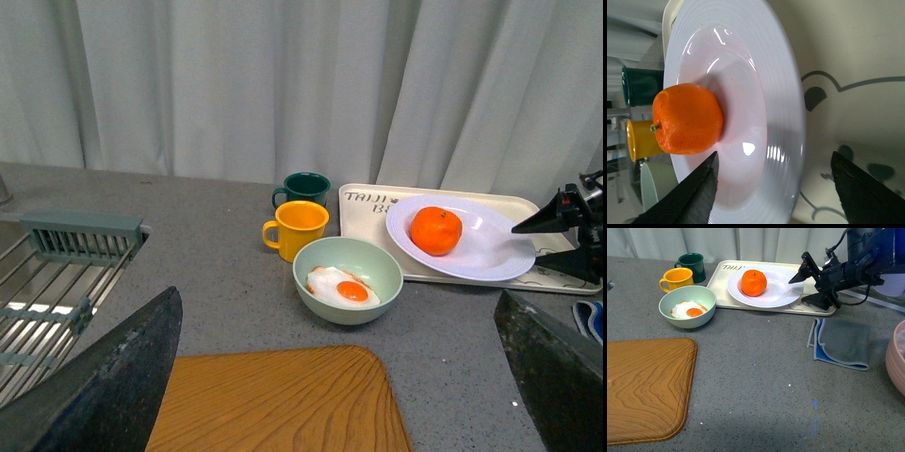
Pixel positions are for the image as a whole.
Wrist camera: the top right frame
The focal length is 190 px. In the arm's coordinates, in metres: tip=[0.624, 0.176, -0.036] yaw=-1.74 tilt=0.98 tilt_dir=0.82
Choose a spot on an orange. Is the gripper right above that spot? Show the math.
Orange: at (687, 119)
Spot straight below the gripper: (778, 153)
Error right in the picture ≈ -0.091 m
Error up in the picture ≈ 0.014 m
Picture right, in the arm's axes = (cos(yaw), sin(yaw)) = (cos(-1.74), sin(-1.74)) = (-0.168, -0.986)
Picture up, in the arm's axes = (-sin(yaw), cos(yaw)) = (0.986, -0.168)
Move = error right × picture right + error up × picture up = -0.091 × (-0.168, -0.986) + 0.014 × (0.986, -0.168) = (0.029, 0.087) m
Goal = tip + move = (0.624, 0.176) + (0.029, 0.087) = (0.653, 0.263) m
Length of the move = √(0.029² + 0.087²) = 0.092 m
Lined up (within 0.02 m)? 0.092 ≥ 0.02, so no
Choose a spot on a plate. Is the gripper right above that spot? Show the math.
Plate: at (779, 93)
Spot straight below the gripper: (778, 153)
Error right in the picture ≈ 0.000 m
Error up in the picture ≈ 0.034 m
Picture right, in the arm's axes = (cos(yaw), sin(yaw)) = (cos(-1.74), sin(-1.74)) = (-0.168, -0.986)
Picture up, in the arm's axes = (-sin(yaw), cos(yaw)) = (0.986, -0.168)
Move = error right × picture right + error up × picture up = 0.000 × (-0.168, -0.986) + 0.034 × (0.986, -0.168) = (0.034, -0.006) m
Goal = tip + move = (0.624, 0.176) + (0.034, -0.006) = (0.658, 0.170) m
Length of the move = √(0.034² + (-0.006)²) = 0.035 m
Lined up (within 0.02 m)? 0.035 ≥ 0.02, so no
